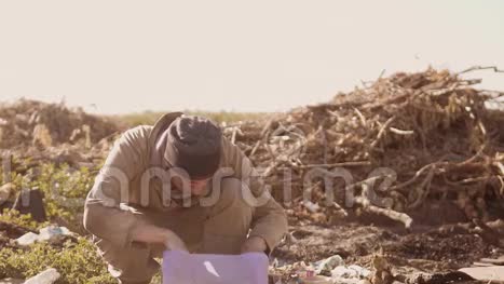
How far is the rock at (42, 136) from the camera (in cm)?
1052.3
